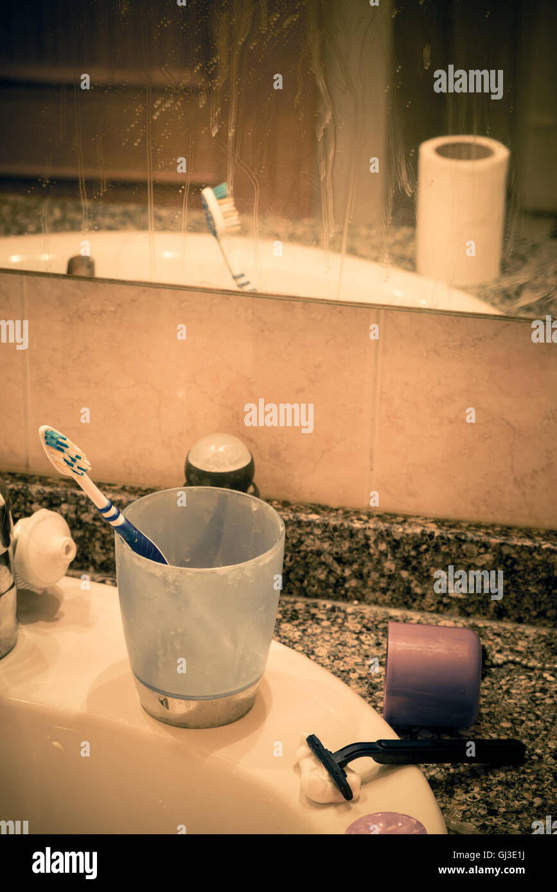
Query: How much does the frosted plastic cup at 201,602 measure along its longest side in cm? Use a full sentence.
Result: The estimate for the length of the frosted plastic cup at 201,602 is 11.2 cm.
Query: Compute the depth of the razor blade head in camera coordinates. In cm, please. Use a full sentence.
Result: The camera sees the razor blade head at a depth of 55.7 cm.
Query: Is the frosted plastic cup at 201,602's width bigger than 5.5 cm?
Result: Yes.
